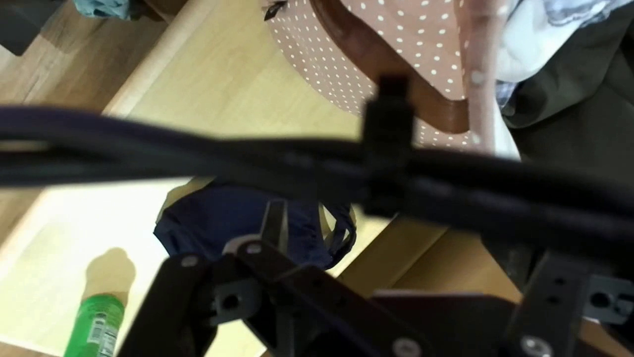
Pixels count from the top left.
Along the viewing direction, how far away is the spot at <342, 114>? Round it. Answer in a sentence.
The distance between the lens and the spot at <342, 114> is 57 cm.
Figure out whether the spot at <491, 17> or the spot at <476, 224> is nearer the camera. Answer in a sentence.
Comparing the spot at <476, 224> with the spot at <491, 17>, the nearer to the camera is the spot at <476, 224>.
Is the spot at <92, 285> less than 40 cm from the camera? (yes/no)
no
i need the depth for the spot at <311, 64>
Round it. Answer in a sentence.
The picture puts the spot at <311, 64> at a depth of 47 cm.
